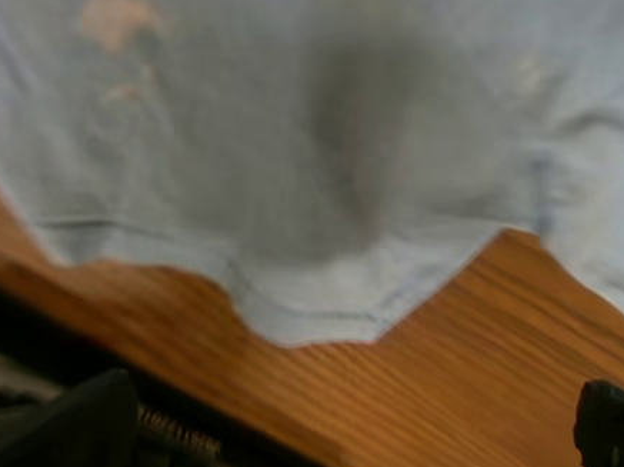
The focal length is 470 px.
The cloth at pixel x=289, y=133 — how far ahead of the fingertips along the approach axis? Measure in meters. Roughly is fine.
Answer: ~0.08 metres
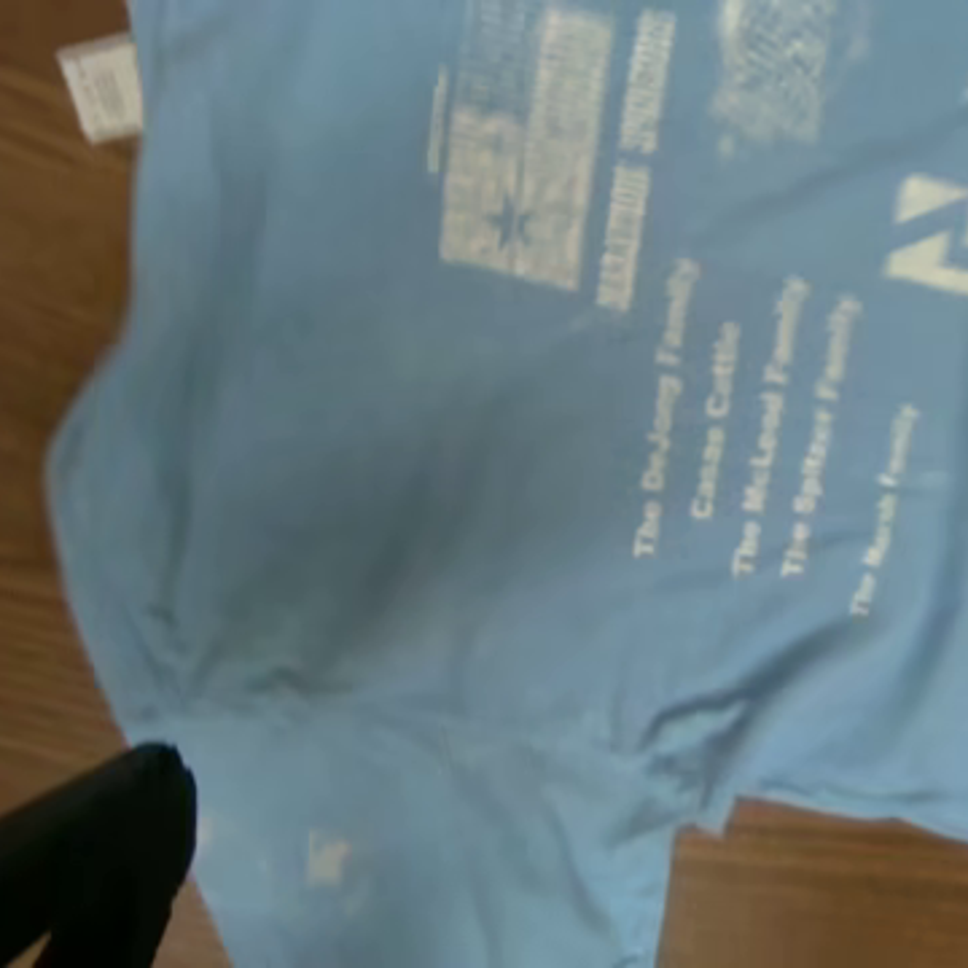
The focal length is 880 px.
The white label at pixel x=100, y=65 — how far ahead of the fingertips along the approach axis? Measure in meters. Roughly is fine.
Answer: ~0.25 metres
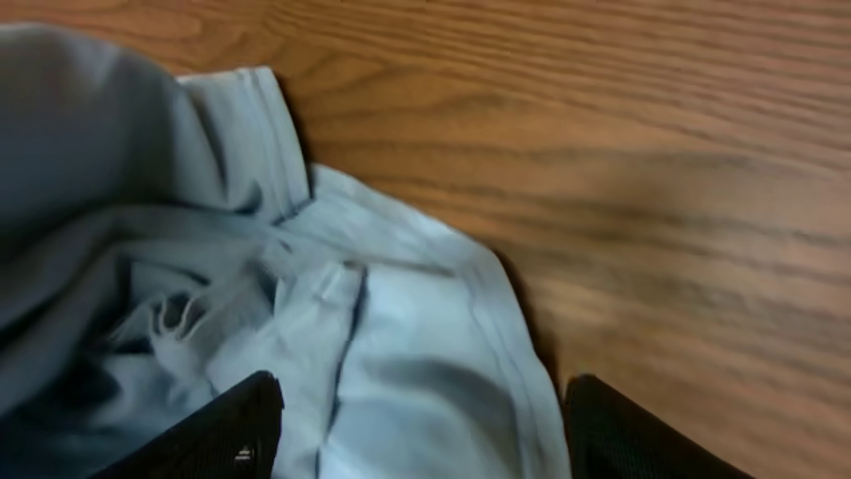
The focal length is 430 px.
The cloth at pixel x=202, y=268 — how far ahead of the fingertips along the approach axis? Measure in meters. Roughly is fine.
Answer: ~0.10 metres
